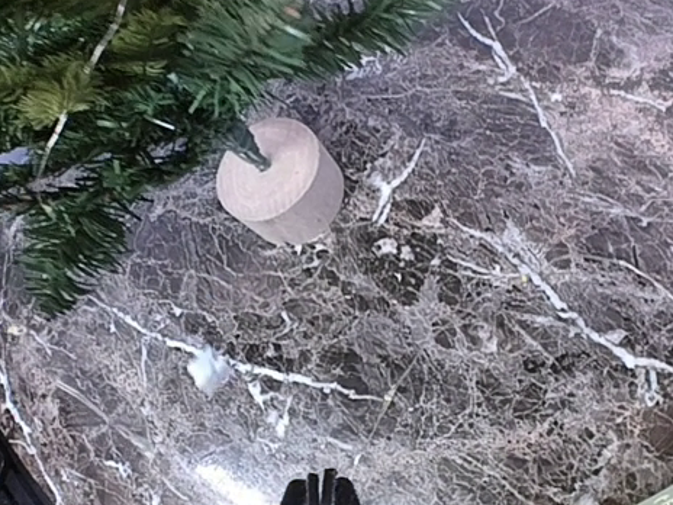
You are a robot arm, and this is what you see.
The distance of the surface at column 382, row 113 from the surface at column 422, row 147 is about 1.8 in.
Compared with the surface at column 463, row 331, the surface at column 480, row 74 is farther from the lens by 2.1 in.
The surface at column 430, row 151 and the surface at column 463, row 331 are 5.0 in apart.
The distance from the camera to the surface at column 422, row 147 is 13.3 in.
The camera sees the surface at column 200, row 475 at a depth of 12.4 in.
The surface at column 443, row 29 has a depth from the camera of 14.4 in.
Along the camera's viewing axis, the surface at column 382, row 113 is 14.2 in out.
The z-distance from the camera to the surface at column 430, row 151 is 13.2 in.
